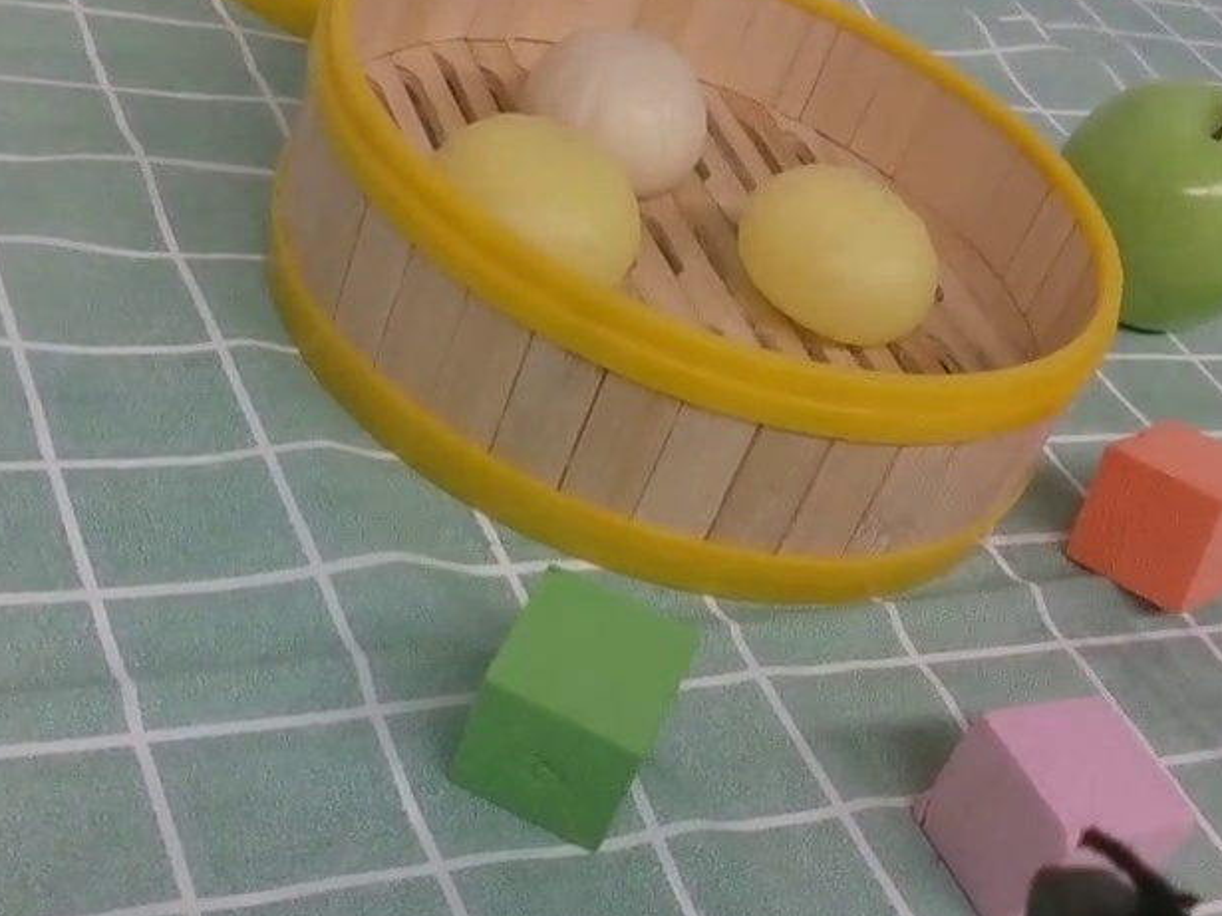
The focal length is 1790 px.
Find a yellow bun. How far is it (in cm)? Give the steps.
Location: (835, 245)
Endpoints: (765, 181), (913, 329)
Span in pixels = sqrt((913 - 765)**2 + (329 - 181)**2) = 209 px
Actual span ~ 5.5 cm
Depth = focal length * actual span / span in pixels = 1790 * 5.5 / 209 = 47.1 cm
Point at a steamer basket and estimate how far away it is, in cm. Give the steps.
Location: (756, 463)
Endpoints: (302, 109), (1054, 422)
Span in pixels = sqrt((1054 - 302)**2 + (422 - 109)**2) = 815 px
Actual span ~ 19.5 cm
Depth = focal length * actual span / span in pixels = 1790 * 19.5 / 815 = 42.8 cm
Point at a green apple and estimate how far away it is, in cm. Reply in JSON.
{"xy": [1189, 161], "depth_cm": 54.0}
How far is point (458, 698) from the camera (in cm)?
36.9
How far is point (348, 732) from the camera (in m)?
0.353
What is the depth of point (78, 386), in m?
0.402
